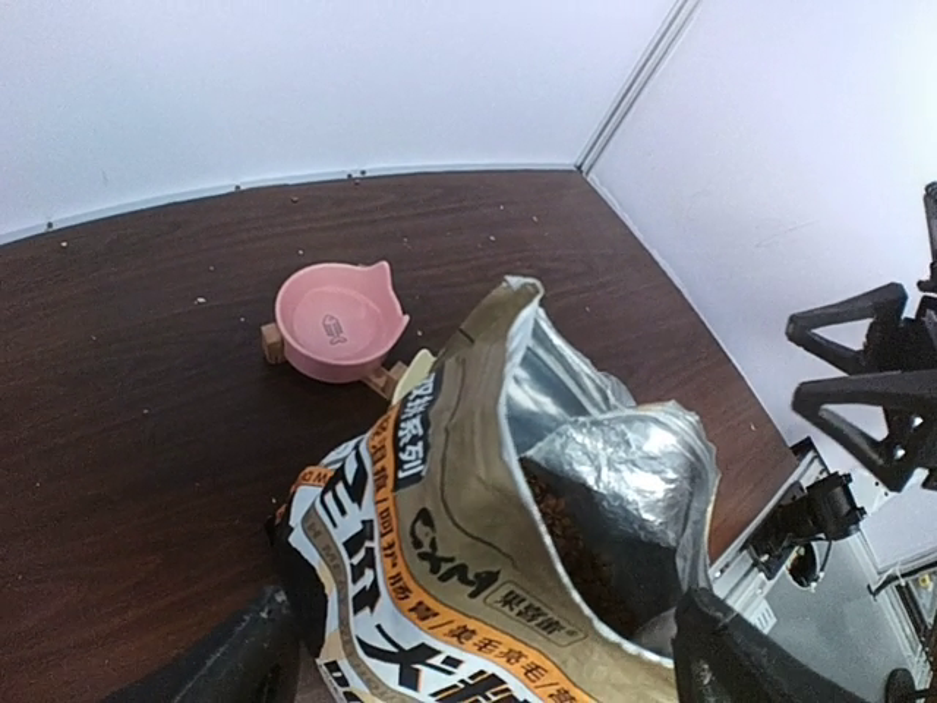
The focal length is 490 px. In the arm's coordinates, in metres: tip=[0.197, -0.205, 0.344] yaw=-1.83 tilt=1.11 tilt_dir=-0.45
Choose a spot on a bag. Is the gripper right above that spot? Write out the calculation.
Bag: at (428, 585)
Spot straight below the gripper: (387, 649)
Offset right in the image ≈ 0.006 m
Offset up in the image ≈ 0.022 m
Image right, in the arm's axes = (cos(yaw), sin(yaw)) = (cos(-1.83), sin(-1.83)) = (-0.256, -0.967)
Image up, in the arm's axes = (-sin(yaw), cos(yaw)) = (0.967, -0.256)
Move = offset right × image right + offset up × image up = 0.006 × (-0.256, -0.967) + 0.022 × (0.967, -0.256) = (0.020, -0.011) m
New position = tip + move = (0.197, -0.205) + (0.020, -0.011) = (0.217, -0.216) m
Distance to move = √(0.020² + (-0.011)²) = 0.023 m
Lined up (within 0.02 m)? 0.023 ≥ 0.02, so no
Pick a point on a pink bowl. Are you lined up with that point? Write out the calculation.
Pink bowl: at (340, 315)
Spot straight below the gripper: (387, 649)
Offset right in the image ≈ -0.049 m
Offset up in the image ≈ 0.332 m
Image right, in the arm's axes = (cos(yaw), sin(yaw)) = (cos(-1.83), sin(-1.83)) = (-0.256, -0.967)
Image up, in the arm's axes = (-sin(yaw), cos(yaw)) = (0.967, -0.256)
Move = offset right × image right + offset up × image up = -0.049 × (-0.256, -0.967) + 0.332 × (0.967, -0.256) = (0.334, -0.038) m
New position = tip + move = (0.197, -0.205) + (0.334, -0.038) = (0.531, -0.243) m
Distance to move = √(0.334² + (-0.038)²) = 0.336 m
Lined up (within 0.02 m)? 0.336 ≥ 0.02, so no
